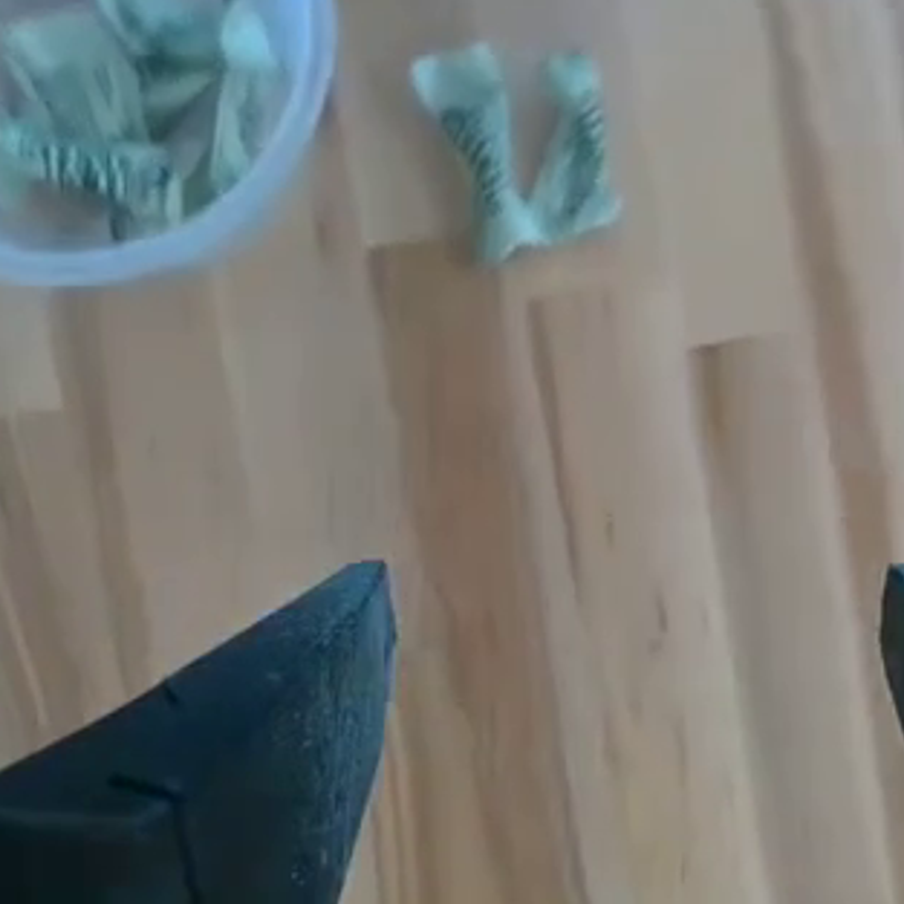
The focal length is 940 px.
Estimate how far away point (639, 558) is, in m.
0.292
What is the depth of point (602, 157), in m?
0.278
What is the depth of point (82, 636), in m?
0.260
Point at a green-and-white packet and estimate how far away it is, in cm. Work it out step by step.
Position in the image: (460, 85)
Endpoints: (449, 53), (510, 255)
Apparent size = √((510 − 449)² + (255 − 53)²) = 211 px
Real size ≈ 6.0 cm
Distance = focal length × real size / apparent size = 940 × 6.0 / 211 = 26.7 cm
